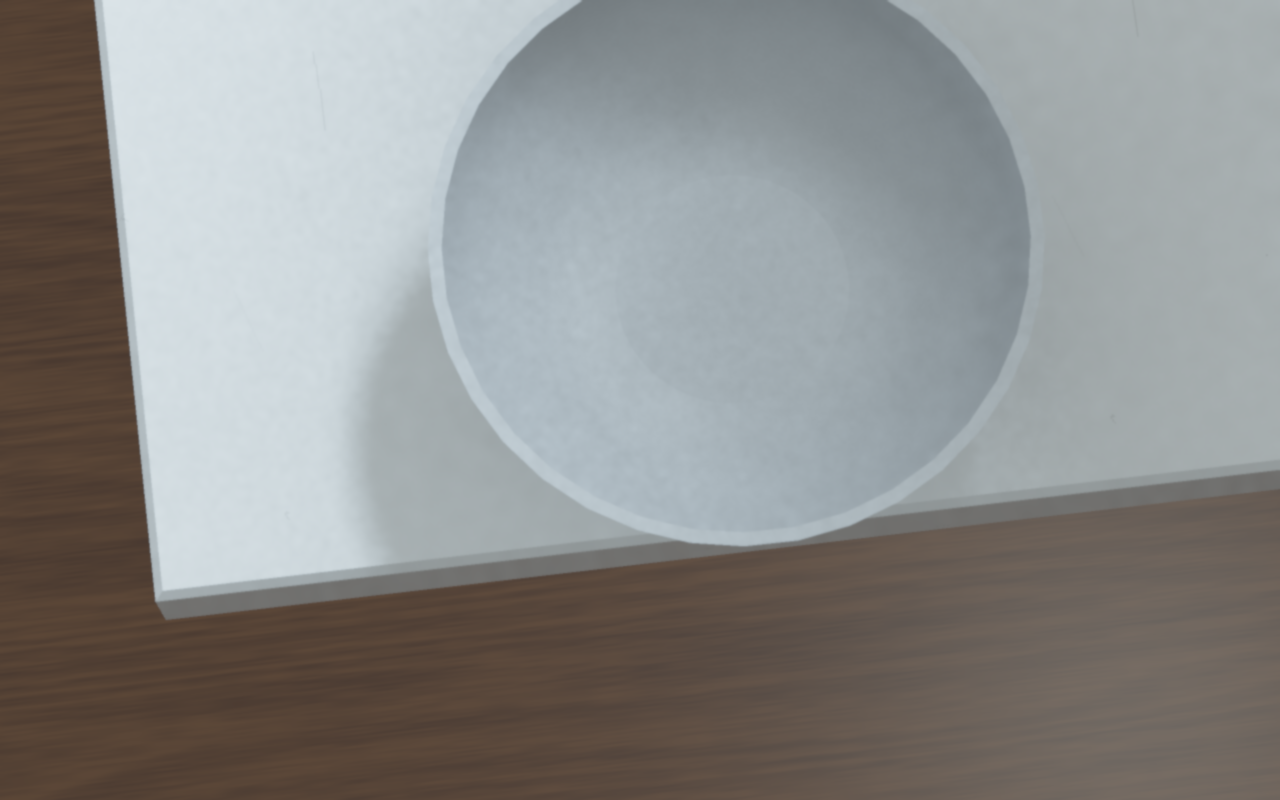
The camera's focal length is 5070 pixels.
Tell me how far into the scene point column 596, row 578 sits, measured from the camera. Use millimeters. Number only.

1788

Point column 865, row 490 is how far from the camera? Use millimeters. Number only.

1115

Compute the depth of point column 793, row 724 in camera coordinates. Use millimeters. Number only.

1778

